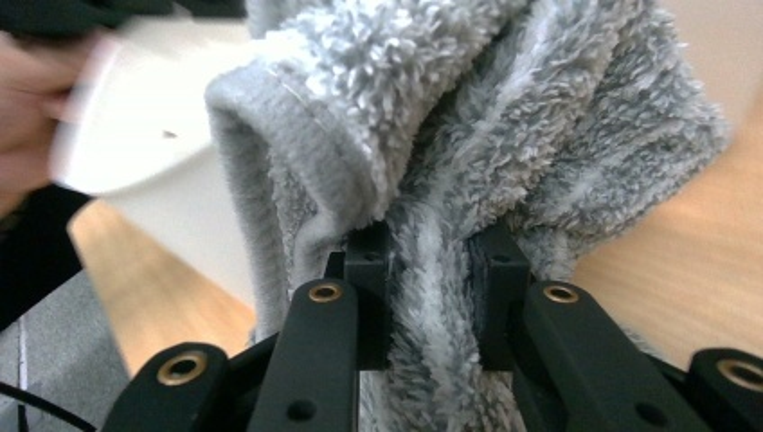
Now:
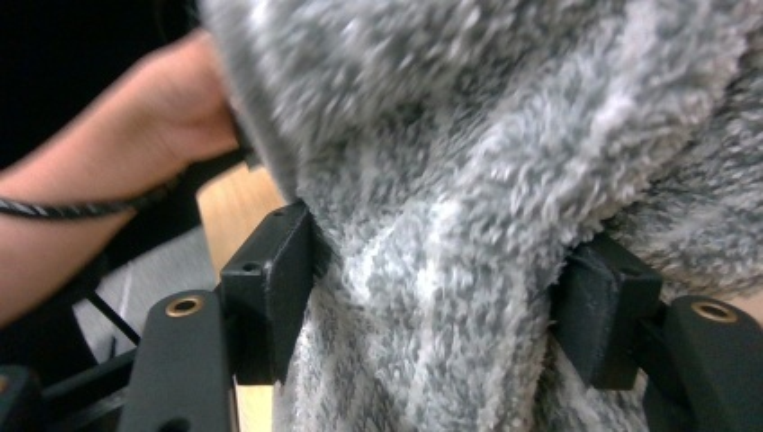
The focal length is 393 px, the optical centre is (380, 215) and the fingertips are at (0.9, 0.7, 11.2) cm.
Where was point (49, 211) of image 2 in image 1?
out of view
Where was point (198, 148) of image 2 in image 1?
[29, 178]
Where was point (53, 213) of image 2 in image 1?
out of view
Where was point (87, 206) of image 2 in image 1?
out of view
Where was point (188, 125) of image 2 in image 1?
[8, 149]
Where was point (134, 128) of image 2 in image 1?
out of view
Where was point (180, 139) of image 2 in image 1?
[4, 169]
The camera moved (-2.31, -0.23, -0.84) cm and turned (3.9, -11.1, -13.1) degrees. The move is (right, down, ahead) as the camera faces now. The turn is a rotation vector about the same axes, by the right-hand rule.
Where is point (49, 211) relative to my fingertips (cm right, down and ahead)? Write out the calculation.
Match in image 1: out of view, so can't triangulate
Depth: about 24.1 cm
Right of the camera: about -20.6 cm
Down from the camera: about -0.3 cm
From the fingertips = (right, down, depth) - fingertips = (-20.6, -0.3, 24.1) - (0.9, 0.7, 11.2) = (-21.5, -1.0, 12.9) cm
Between the fingers? no
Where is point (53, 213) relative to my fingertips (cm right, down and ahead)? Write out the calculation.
Match in image 1: out of view, so can't triangulate
Depth: about 24.2 cm
Right of the camera: about -20.5 cm
Down from the camera: about -0.1 cm
From the fingertips = (right, down, depth) - fingertips = (-20.5, -0.1, 24.2) - (0.9, 0.7, 11.2) = (-21.4, -0.8, 13.0) cm
Between the fingers? no
